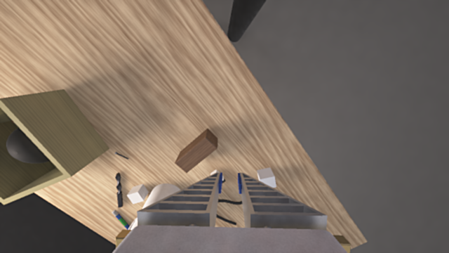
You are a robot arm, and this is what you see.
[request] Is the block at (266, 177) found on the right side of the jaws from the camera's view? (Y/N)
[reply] Y.
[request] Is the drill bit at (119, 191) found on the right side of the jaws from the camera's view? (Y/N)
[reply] N.
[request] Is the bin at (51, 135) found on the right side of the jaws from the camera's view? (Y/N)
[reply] N.
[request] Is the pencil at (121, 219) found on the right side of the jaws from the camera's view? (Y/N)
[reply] N.
